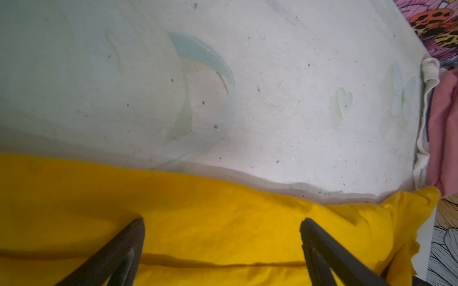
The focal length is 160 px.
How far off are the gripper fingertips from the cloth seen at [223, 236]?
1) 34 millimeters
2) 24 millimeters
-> 1
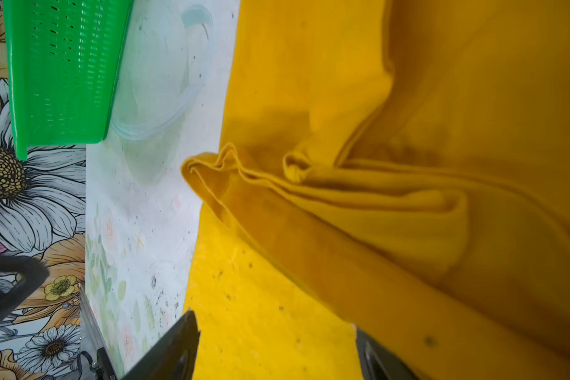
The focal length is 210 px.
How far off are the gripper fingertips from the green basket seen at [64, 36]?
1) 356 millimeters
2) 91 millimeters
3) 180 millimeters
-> 1
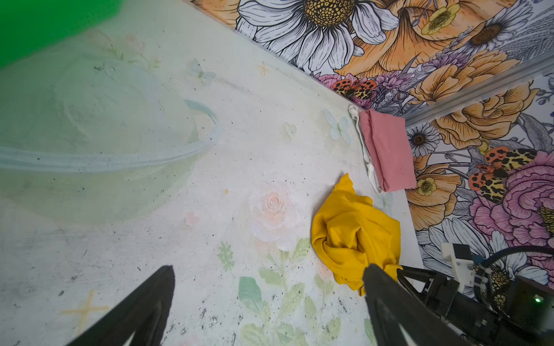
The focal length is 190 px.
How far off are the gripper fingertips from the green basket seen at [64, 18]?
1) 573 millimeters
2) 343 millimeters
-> 2
